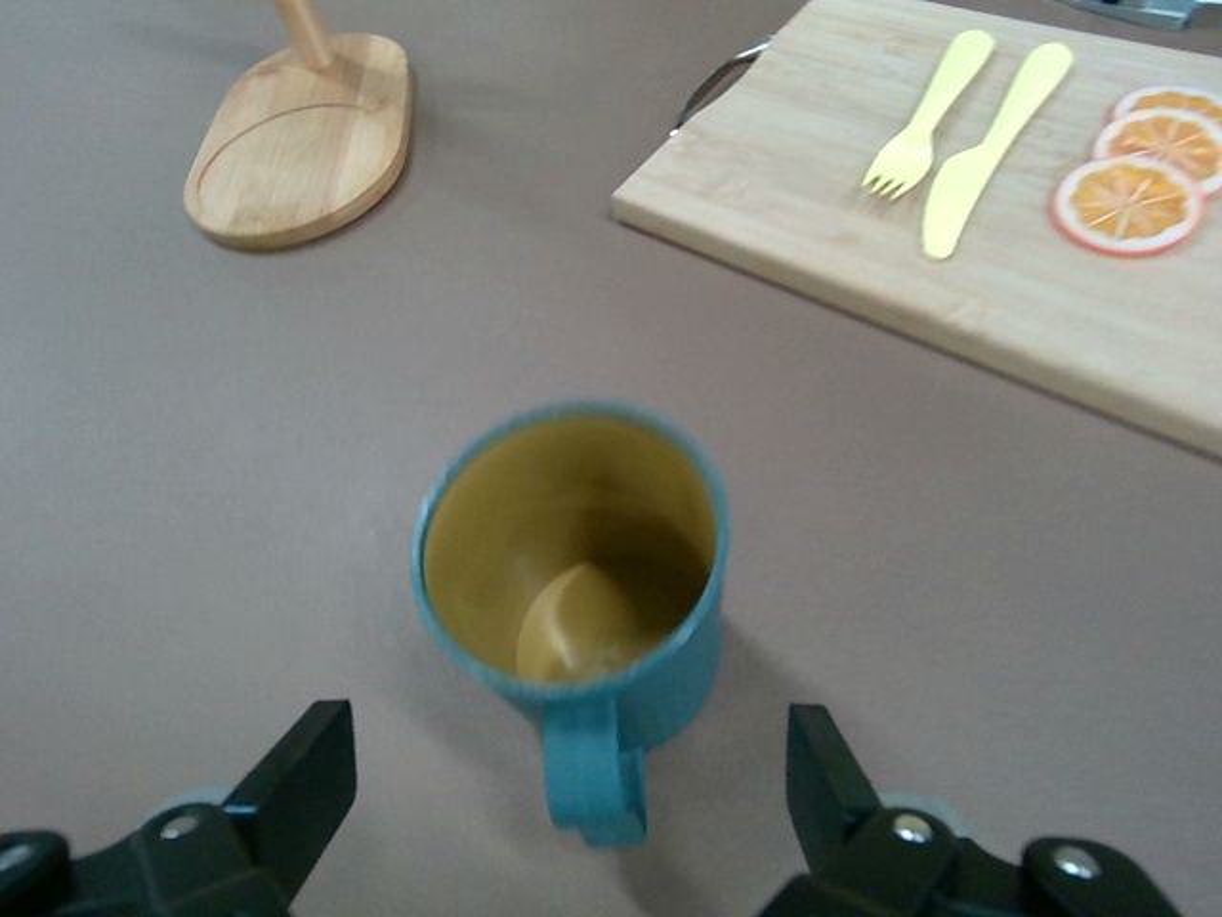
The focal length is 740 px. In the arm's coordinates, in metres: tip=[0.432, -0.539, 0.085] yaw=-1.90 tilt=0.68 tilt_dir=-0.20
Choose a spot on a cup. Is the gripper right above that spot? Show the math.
Cup: at (571, 556)
Spot straight below the gripper: (576, 754)
Gap right in the image ≈ -0.013 m
Gap up in the image ≈ 0.080 m
Image right, in the arm's axes = (cos(yaw), sin(yaw)) = (cos(-1.90), sin(-1.90)) = (-0.323, -0.946)
Image up, in the arm's axes = (-sin(yaw), cos(yaw)) = (0.946, -0.323)
Move = gap right * image right + gap up * image up = -0.013 * (-0.323, -0.946) + 0.080 * (0.946, -0.323) = (0.080, -0.014) m
Target = tip + move = (0.432, -0.539) + (0.080, -0.014) = (0.512, -0.553) m
Distance to move = sqrt(0.080^2 + (-0.014)^2) = 0.081 m
Lined up (within 0.02 m)? 0.081 >= 0.02, so no
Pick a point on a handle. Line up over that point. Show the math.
Handle: at (590, 784)
Spot straight below the gripper: (576, 754)
Gap right in the image ≈ 0.003 m
Gap up in the image ≈ -0.005 m
Image right, in the arm's axes = (cos(yaw), sin(yaw)) = (cos(-1.90), sin(-1.90)) = (-0.323, -0.946)
Image up, in the arm's axes = (-sin(yaw), cos(yaw)) = (0.946, -0.323)
Move = gap right * image right + gap up * image up = 0.003 * (-0.323, -0.946) + (-0.005) * (0.946, -0.323) = (-0.006, -0.001) m
Target = tip + move = (0.432, -0.539) + (-0.006, -0.001) = (0.426, -0.540) m
Distance to move = sqrt((-0.006)^2 + (-0.001)^2) = 0.006 m
Lined up before the move (within 0.02 m)? 0.006 < 0.02, so yes
